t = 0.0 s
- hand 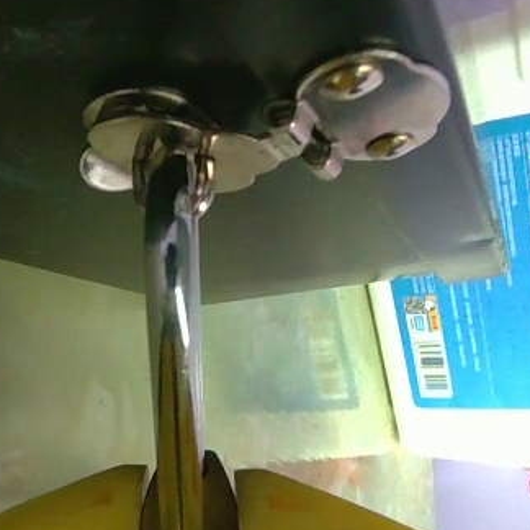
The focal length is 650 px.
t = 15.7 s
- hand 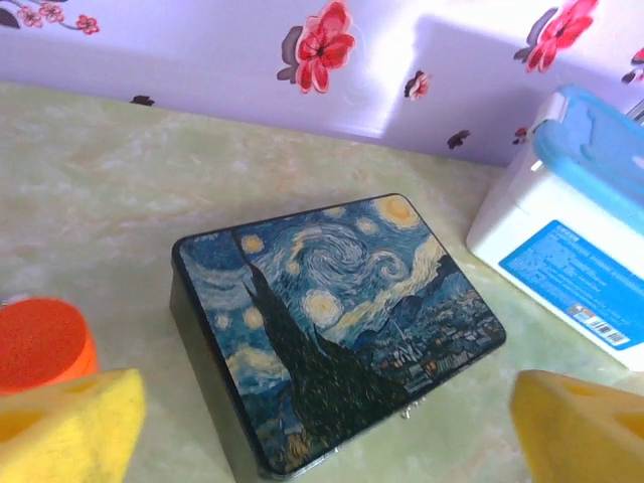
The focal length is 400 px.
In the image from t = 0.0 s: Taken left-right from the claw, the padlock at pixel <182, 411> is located 0.001 meters left.
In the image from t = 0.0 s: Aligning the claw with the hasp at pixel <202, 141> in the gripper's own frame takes 0.001 meters right and 0.050 meters up.
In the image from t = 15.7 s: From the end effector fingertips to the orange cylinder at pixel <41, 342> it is 0.180 meters.
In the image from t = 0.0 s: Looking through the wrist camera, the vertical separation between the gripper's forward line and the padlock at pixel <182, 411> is 0.024 meters up.
